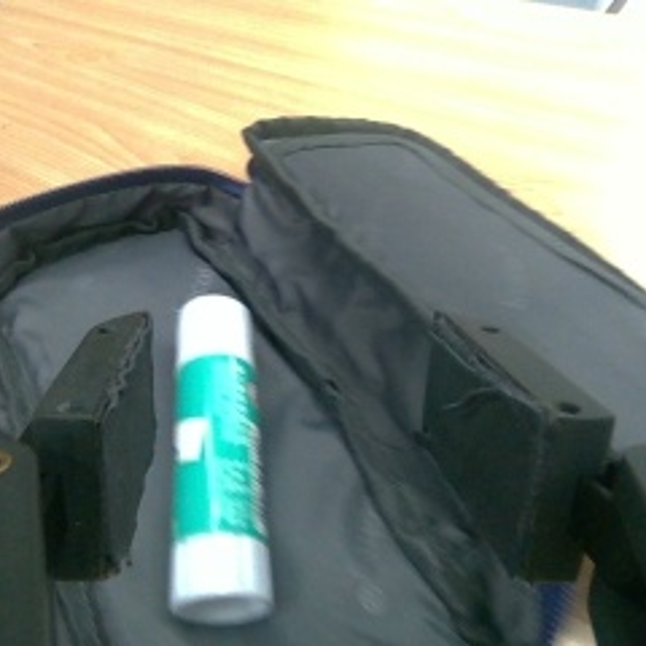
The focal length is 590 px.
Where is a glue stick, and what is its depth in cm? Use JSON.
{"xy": [219, 555], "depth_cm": 14.2}
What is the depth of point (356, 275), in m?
0.194
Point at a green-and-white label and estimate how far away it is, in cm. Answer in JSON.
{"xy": [216, 415], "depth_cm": 16.7}
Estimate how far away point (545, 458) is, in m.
0.069
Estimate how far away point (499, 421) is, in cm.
7.6
